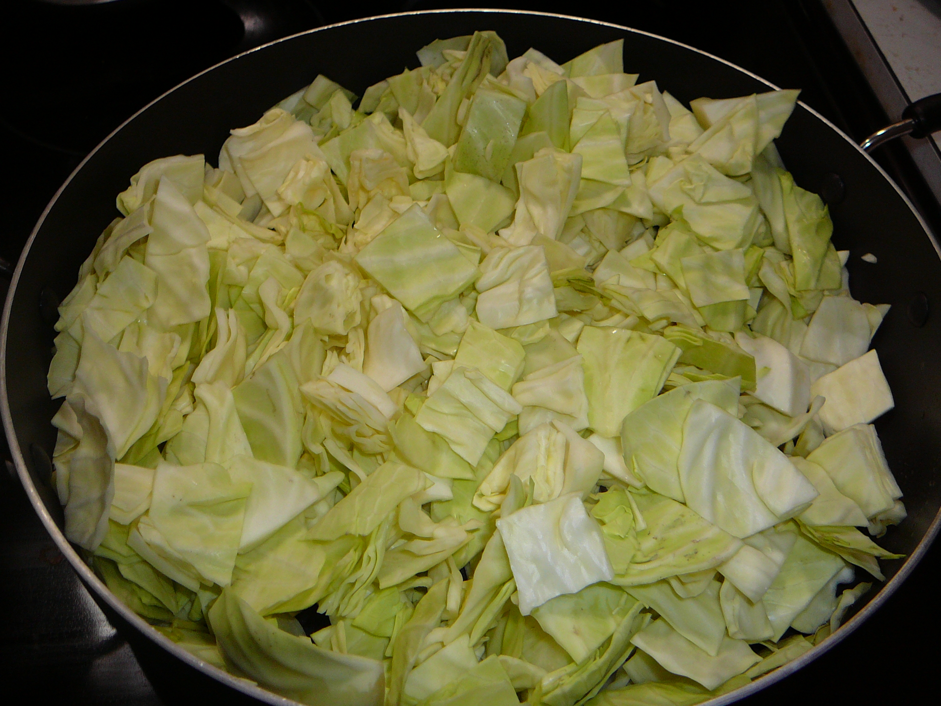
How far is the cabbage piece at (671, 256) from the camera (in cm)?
43.9
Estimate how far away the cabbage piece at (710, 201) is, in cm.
44.8
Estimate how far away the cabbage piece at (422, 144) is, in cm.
45.8
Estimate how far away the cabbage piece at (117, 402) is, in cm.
39.2
